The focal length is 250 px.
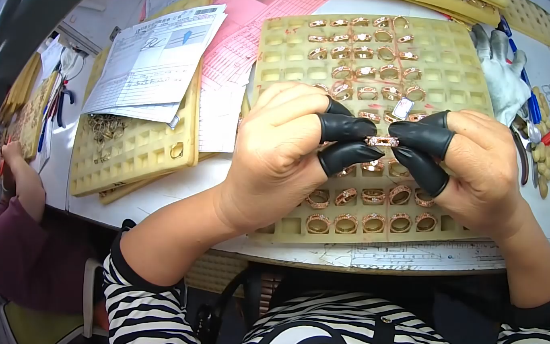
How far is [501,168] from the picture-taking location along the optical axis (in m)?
0.093

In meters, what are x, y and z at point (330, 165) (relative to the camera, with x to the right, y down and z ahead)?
(0.036, -0.004, 0.157)

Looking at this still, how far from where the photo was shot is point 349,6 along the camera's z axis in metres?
0.266

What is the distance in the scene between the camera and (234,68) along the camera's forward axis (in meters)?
0.260

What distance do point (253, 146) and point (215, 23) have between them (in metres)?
0.199

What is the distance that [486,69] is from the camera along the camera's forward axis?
0.623 ft

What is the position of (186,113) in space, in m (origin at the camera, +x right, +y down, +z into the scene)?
(-0.090, -0.059, 0.234)

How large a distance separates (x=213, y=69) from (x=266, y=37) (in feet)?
0.237

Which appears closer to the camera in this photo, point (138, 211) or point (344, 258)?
point (344, 258)

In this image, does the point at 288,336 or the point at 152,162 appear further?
the point at 152,162

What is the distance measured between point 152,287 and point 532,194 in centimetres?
45.3

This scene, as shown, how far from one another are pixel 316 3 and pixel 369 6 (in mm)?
71

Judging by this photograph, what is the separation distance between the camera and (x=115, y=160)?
260 millimetres

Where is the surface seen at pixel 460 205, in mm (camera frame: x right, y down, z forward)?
(117, 20, 124)

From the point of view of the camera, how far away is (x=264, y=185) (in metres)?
0.149

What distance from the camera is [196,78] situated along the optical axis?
246mm

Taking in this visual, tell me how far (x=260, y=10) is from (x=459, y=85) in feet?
0.876

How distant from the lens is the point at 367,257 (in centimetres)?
21.3

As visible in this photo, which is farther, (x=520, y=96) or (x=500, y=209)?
(x=520, y=96)

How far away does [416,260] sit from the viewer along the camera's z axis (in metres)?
0.199

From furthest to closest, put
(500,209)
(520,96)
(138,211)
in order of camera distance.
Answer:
(138,211), (520,96), (500,209)

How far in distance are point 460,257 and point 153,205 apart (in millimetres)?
359

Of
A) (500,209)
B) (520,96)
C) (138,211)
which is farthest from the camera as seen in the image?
(138,211)
